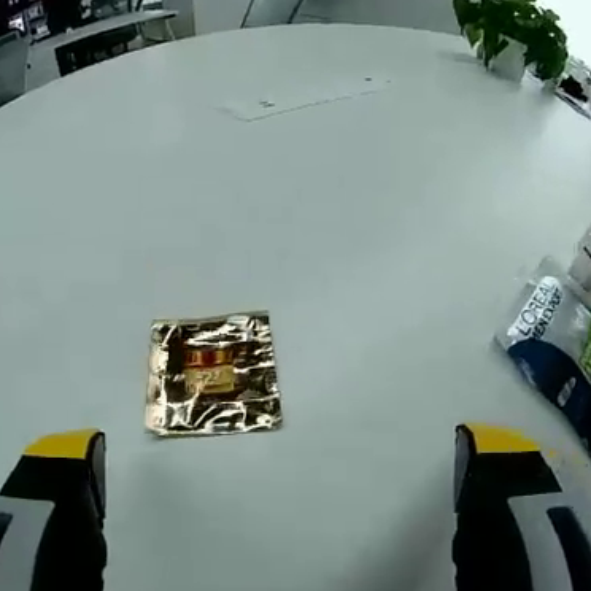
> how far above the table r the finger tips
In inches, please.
1.0
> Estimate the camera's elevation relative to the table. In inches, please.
6.1
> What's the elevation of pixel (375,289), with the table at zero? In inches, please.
0.0
